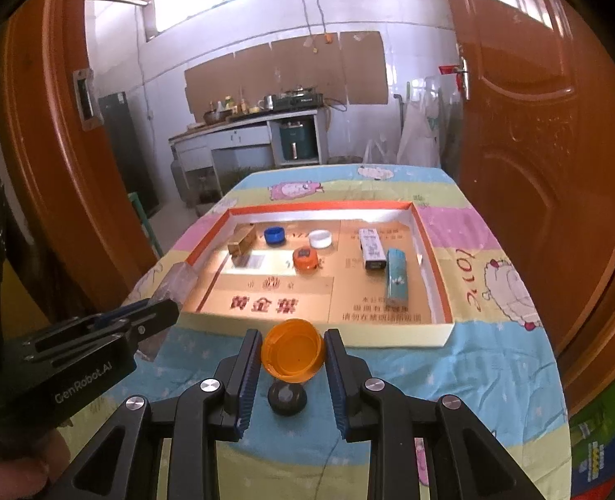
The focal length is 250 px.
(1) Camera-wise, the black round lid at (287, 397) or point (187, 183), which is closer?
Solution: the black round lid at (287, 397)
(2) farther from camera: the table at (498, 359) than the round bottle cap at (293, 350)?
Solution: yes
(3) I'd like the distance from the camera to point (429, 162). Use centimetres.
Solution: around 128.5 cm
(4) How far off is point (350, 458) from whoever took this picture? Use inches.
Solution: around 5.1 in
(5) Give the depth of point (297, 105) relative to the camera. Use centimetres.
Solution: around 145.5 cm
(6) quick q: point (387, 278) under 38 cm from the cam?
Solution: yes
